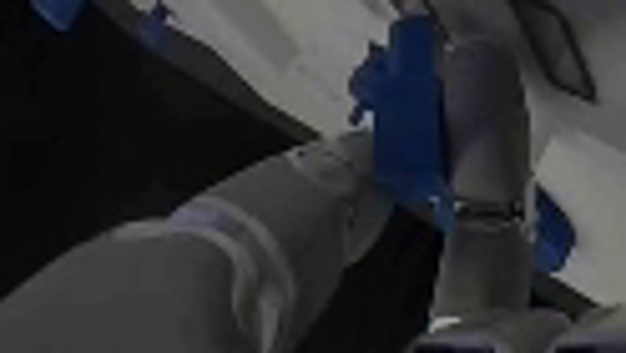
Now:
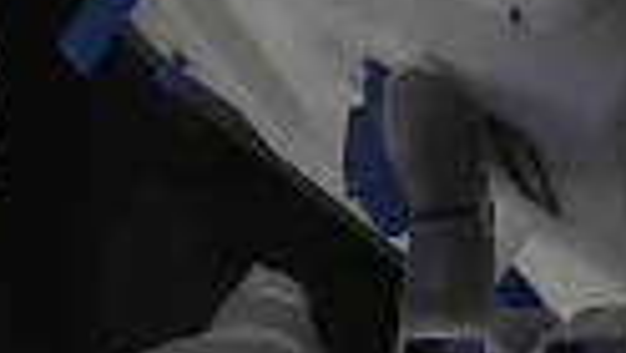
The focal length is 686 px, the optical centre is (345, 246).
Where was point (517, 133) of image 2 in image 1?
[548, 7]
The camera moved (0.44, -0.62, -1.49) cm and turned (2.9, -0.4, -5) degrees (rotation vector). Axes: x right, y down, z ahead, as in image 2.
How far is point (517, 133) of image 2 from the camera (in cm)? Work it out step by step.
Match in image 1: (548, 7)
Lens distortion: too large to triangulate
Depth: about 11.8 cm
